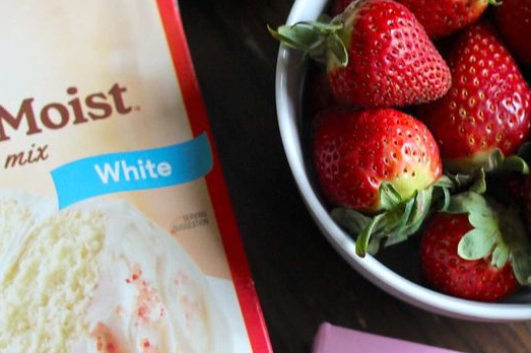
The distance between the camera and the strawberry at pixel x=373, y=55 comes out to 50 cm.
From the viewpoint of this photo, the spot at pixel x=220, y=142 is 56 cm away.
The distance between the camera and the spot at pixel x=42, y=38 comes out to 56 cm.
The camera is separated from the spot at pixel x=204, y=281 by 54 cm.
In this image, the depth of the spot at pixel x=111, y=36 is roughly 56 cm.
